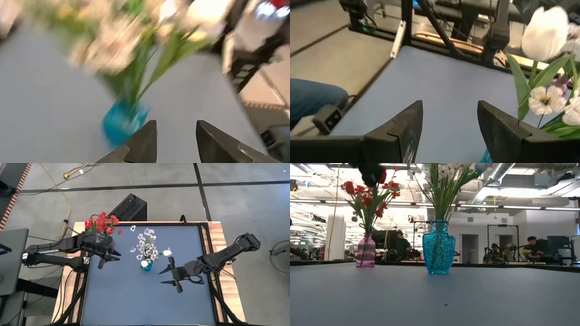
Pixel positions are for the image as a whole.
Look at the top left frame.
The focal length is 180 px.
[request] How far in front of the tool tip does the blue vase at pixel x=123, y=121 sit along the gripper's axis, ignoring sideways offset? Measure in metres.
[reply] ~0.180 m.
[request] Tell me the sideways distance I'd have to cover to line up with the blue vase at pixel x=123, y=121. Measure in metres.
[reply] Left: 0.075 m.
